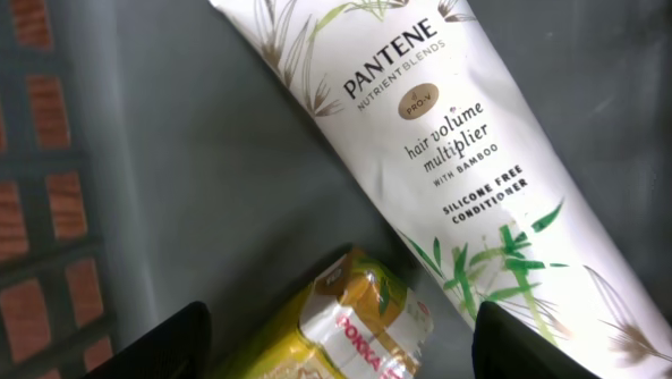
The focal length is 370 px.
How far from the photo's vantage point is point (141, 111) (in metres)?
0.155

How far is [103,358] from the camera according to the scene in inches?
6.23

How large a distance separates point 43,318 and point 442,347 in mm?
157

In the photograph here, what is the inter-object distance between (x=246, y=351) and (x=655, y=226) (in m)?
0.162

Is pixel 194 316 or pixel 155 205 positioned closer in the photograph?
pixel 194 316

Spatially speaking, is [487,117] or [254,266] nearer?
[487,117]

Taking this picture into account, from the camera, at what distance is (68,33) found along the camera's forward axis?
138mm

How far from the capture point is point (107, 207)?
156 millimetres

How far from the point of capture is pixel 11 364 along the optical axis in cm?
12.6

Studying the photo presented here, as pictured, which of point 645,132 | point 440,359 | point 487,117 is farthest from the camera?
point 440,359

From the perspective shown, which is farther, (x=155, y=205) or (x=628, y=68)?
(x=155, y=205)

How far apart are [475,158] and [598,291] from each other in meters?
0.051

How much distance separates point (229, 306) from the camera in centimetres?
16.8

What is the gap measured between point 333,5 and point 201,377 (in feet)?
0.371

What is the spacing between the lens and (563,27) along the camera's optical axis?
0.412ft

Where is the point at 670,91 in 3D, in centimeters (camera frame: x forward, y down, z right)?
(12.3, -3.3, 11.3)

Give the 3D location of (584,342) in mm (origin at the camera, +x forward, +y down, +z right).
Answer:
(102, 43, 70)

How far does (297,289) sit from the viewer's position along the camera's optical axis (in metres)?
0.160

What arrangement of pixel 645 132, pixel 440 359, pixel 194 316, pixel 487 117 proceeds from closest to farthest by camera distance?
pixel 194 316
pixel 487 117
pixel 645 132
pixel 440 359

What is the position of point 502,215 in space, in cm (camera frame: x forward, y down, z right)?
(10.6, 0.7, 4.8)

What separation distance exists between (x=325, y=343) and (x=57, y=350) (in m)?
0.106

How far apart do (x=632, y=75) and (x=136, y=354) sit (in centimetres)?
16.5

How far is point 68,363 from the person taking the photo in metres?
0.144
